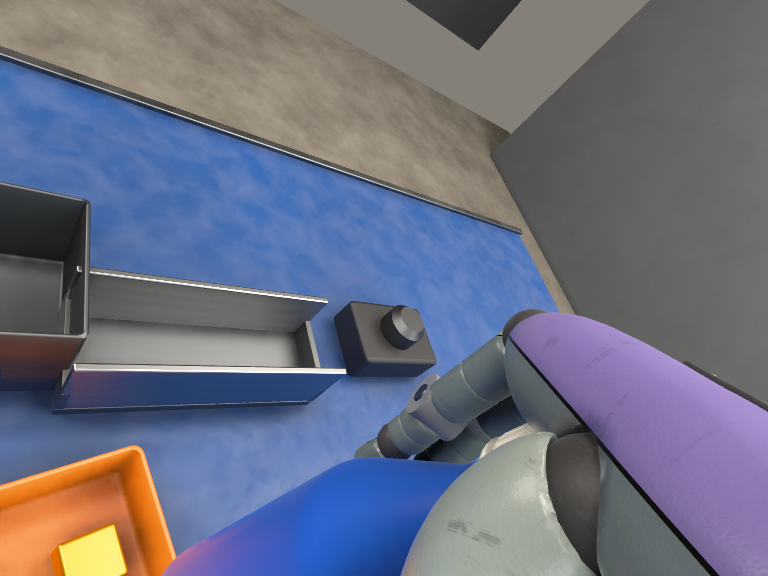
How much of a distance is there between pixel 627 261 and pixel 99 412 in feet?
10.180

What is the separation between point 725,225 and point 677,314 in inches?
20.91

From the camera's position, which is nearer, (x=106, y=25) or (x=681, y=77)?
(x=106, y=25)

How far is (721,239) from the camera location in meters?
2.608

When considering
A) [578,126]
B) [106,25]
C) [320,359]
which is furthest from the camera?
[578,126]

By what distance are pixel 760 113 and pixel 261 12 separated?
277.6cm

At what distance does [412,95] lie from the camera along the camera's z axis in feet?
11.704

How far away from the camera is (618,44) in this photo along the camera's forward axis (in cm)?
318.2

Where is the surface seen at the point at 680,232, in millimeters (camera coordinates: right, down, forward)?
(1686, -316, 2764)

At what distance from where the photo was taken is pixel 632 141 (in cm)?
303.4

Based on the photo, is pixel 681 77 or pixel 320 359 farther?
pixel 681 77

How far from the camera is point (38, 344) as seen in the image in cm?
32.9

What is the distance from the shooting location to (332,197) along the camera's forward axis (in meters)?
0.779

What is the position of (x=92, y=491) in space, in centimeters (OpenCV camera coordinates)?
(-21.9, 15.3, 36.6)

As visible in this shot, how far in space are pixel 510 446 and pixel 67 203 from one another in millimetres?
428

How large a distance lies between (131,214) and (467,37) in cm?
585.5

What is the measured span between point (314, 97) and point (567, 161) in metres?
1.804

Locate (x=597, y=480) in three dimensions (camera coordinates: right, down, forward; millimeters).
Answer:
(32, 29, 72)

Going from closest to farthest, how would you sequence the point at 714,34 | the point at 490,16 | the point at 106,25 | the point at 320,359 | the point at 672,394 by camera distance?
1. the point at 672,394
2. the point at 320,359
3. the point at 106,25
4. the point at 714,34
5. the point at 490,16

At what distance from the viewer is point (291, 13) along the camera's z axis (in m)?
3.055

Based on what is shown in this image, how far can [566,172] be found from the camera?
10.999 ft

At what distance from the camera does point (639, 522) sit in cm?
6.1

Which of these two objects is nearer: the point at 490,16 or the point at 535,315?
the point at 535,315
